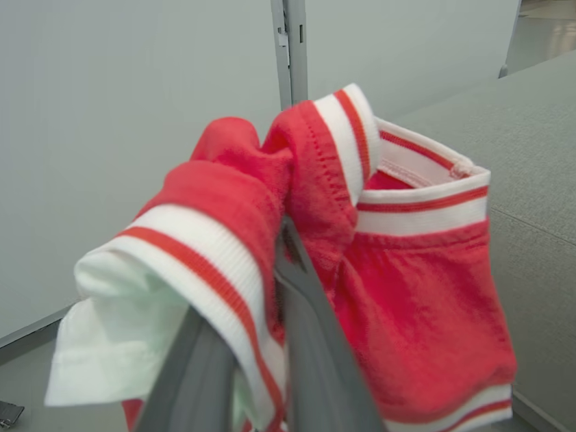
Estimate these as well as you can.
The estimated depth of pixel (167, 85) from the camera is 22.9 inches.
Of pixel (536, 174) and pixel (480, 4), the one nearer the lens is pixel (536, 174).
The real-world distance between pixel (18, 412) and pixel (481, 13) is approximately 60.7 inches.
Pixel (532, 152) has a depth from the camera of 17.9 inches.
